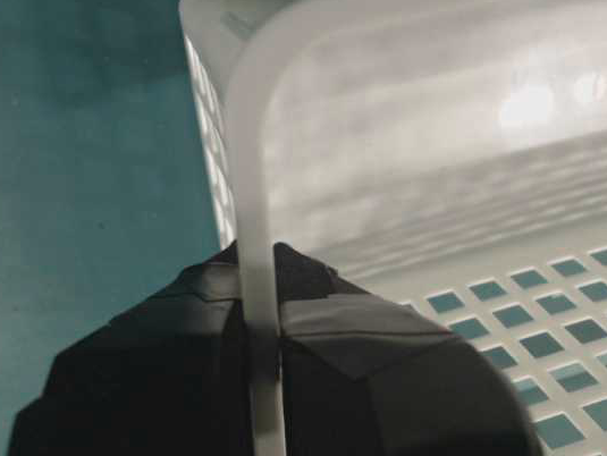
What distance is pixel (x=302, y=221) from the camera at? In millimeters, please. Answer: approx. 243 mm
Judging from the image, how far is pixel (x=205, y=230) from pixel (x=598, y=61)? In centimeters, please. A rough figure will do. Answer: approx. 14 cm
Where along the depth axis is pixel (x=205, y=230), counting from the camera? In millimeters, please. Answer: approx. 238 mm
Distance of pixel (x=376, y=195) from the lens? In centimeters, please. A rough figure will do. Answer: approx. 25 cm
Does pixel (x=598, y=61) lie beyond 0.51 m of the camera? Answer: no
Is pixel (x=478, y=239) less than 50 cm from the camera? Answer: yes
